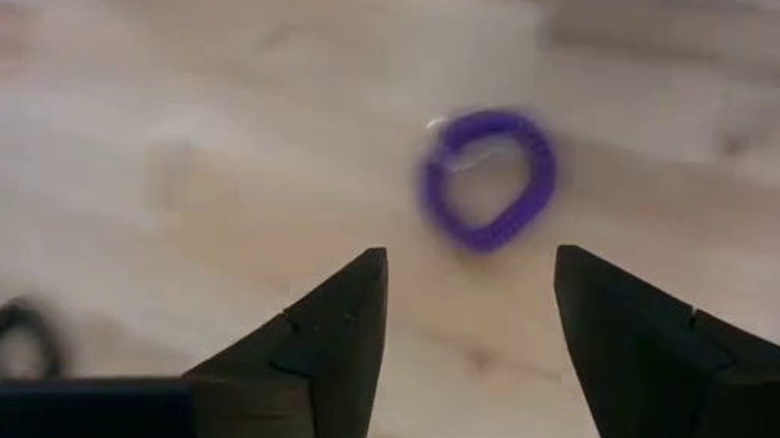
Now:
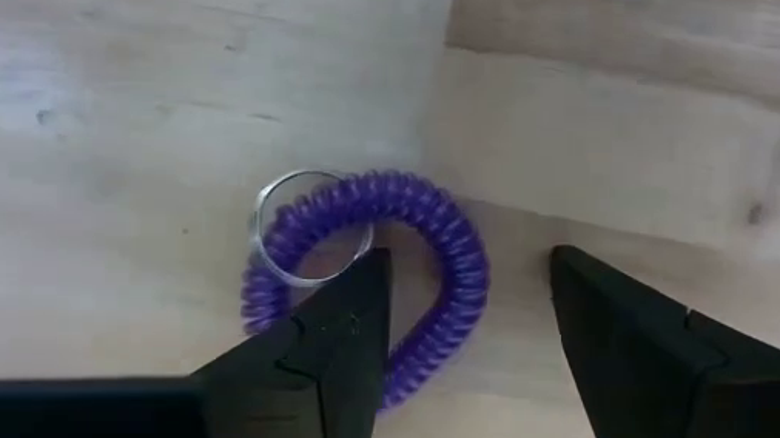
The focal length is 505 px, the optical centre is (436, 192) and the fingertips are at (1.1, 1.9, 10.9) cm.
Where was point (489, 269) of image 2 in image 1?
[558, 170]
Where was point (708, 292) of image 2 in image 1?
[700, 196]
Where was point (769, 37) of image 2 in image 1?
[752, 39]
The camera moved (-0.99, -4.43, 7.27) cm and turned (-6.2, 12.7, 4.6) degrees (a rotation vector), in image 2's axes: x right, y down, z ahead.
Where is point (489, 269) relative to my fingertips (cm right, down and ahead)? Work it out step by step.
Match in image 1: (558, 170)
Lens distortion: small
Without the rotation = (558, 170) rotated by (6.2, -12.7, -4.6) degrees = (440, 111)
Parallax in y = 111 - 269 = -158 px
Pixels from centre = 111 - 192 = -81 px
Depth = (focal length * move down - pixels from centre * move ahead) / parallax = (505 * (-4.43) - (-81) * 7.27) / (-158) = (-2237.15 - (-588.87)) / (-158) = -1648.28 / (-158) = 10.4 cm
Right of the camera = (x - centre x) * depth / focal length = (489 - 436) * 10.4 / 505 = 1.1 cm
Down from the camera = (y - centre y) * depth / focal length = (269 - 192) * 10.4 / 505 = 1.6 cm
From the fingertips = (right, down, depth) - fingertips = (1.1, 1.6, 10.4) - (1.1, 1.9, 10.9) = (0.0, -0.3, -0.5) cm
If I closed now, would that point be between the fingertips? yes
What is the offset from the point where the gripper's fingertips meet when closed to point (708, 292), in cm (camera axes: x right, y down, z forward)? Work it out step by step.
Match in image 1: (700, 196)
Lens distortion: small
Without the rotation = (700, 196) rotated by (6.2, -12.7, -4.6) degrees = (569, 128)
Parallax in y = 128 - 292 = -164 px
Pixels from centre = 128 - 192 = -64 px
Depth = (focal length * move down - pixels from centre * move ahead) / parallax = (505 * (-4.43) - (-64) * 7.27) / (-164) = (-2237.15 - (-465.28)) / (-164) = -1771.87 / (-164) = 10.8 cm
Right of the camera = (x - centre x) * depth / focal length = (708 - 436) * 10.8 / 505 = 5.8 cm
Down from the camera = (y - centre y) * depth / focal length = (292 - 192) * 10.8 / 505 = 2.1 cm
From the fingertips = (right, down, depth) - fingertips = (5.8, 2.1, 10.8) - (1.1, 1.9, 10.9) = (4.7, 0.2, -0.1) cm
If I closed now, would that point be between the fingertips? maybe
